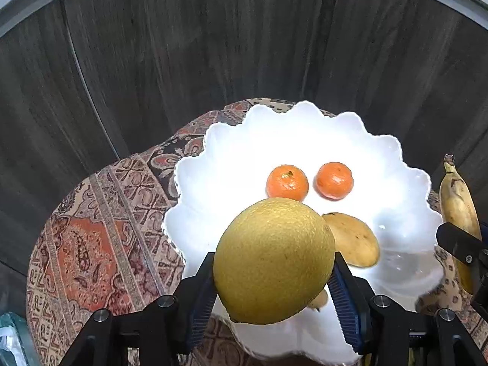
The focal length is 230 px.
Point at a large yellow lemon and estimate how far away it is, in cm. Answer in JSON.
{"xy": [275, 255], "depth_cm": 8.6}
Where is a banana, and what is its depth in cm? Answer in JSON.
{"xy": [457, 207], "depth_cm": 12.7}
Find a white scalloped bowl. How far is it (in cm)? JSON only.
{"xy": [388, 197], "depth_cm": 26.6}
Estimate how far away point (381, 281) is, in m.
0.219
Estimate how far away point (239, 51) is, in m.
0.348
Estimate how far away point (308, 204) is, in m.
0.275
